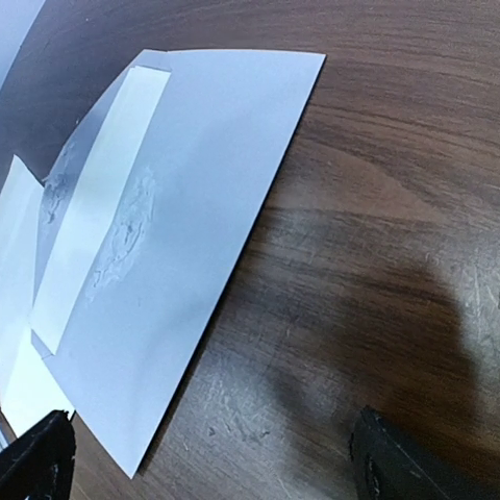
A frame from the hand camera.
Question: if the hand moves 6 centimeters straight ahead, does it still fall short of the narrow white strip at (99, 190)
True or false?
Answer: true

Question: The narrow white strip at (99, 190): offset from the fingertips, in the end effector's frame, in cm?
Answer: left 6.9 centimeters, up 3.6 centimeters, forward 14.4 centimeters

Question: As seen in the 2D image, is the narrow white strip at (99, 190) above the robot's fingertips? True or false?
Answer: true

